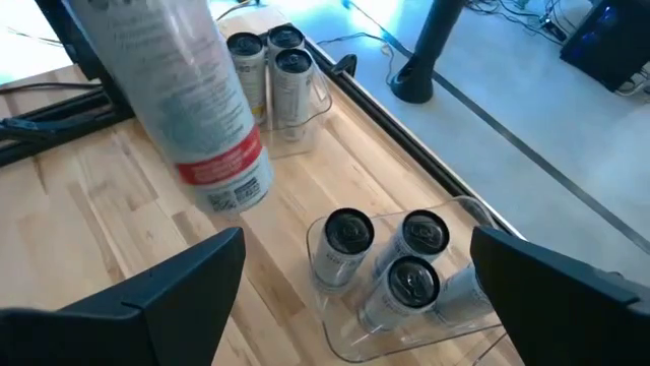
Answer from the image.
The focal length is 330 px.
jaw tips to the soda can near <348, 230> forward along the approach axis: 22 cm.
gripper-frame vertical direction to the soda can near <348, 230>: Down.
